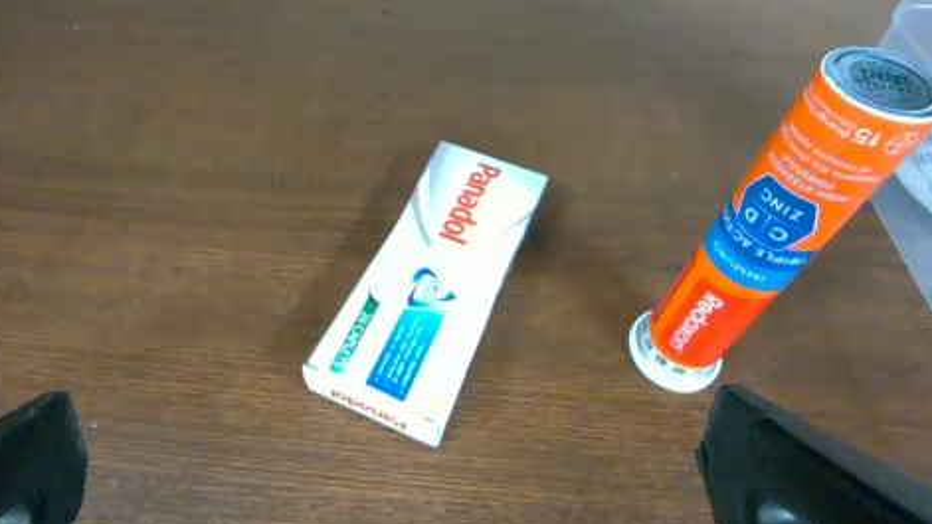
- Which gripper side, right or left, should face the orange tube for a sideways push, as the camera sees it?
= right
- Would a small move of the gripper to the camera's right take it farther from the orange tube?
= no
